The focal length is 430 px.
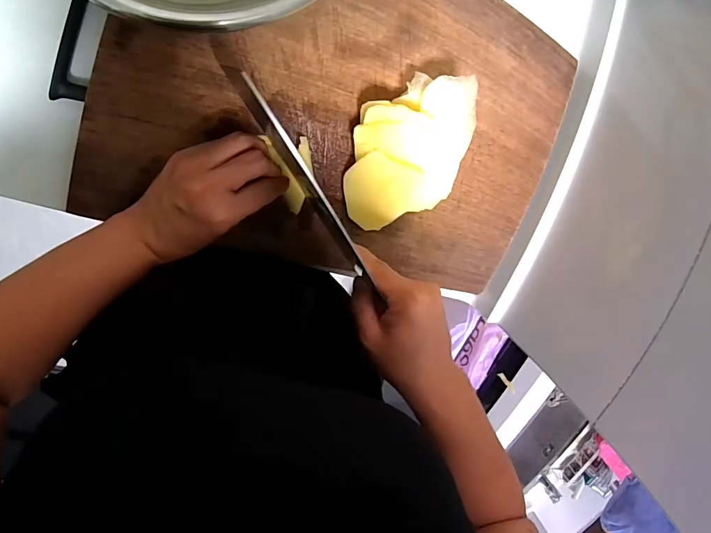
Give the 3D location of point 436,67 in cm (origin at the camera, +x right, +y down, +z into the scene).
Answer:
(7.5, -16.6, 33.4)

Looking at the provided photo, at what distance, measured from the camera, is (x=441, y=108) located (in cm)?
31.8

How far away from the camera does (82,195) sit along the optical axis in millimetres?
275

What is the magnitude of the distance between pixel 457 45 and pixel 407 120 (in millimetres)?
102

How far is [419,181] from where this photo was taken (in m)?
0.331

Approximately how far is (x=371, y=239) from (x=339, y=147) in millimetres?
96

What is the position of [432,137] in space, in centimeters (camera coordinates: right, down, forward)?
(6.2, -9.7, 31.9)

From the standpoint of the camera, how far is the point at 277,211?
0.343 meters

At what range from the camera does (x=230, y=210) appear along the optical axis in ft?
0.856

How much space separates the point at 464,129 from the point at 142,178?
0.260 metres

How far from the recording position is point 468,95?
0.320 m

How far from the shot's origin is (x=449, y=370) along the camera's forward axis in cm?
31.0

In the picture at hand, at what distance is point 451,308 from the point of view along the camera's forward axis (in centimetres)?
79.0

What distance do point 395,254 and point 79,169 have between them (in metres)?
0.293

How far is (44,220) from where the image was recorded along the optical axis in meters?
1.029

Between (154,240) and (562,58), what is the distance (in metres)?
0.435

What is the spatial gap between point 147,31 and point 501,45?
1.008 feet

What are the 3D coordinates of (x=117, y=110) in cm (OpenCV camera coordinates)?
(-16.4, -10.9, 25.1)
